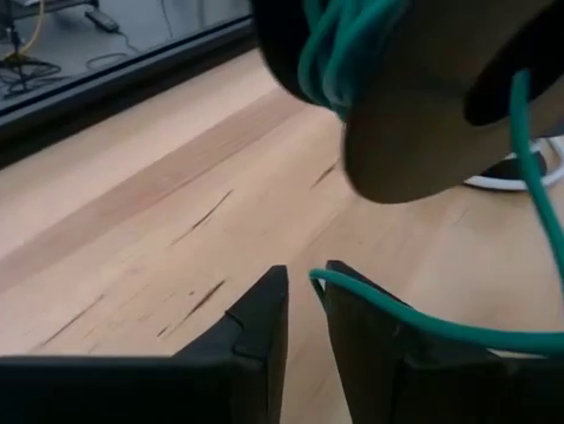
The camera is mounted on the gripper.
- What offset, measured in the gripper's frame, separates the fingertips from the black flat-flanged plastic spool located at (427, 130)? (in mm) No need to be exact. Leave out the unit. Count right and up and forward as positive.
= +16, +47, -31
